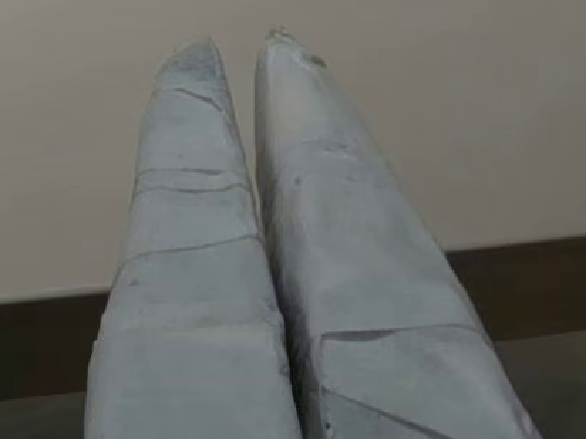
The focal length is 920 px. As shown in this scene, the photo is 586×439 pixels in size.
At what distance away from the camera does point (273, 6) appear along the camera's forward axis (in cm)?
26.7

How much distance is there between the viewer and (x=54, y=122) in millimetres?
240

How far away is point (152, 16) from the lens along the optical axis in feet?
0.862

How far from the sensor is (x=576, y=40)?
26.5 cm

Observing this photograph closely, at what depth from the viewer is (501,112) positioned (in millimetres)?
248
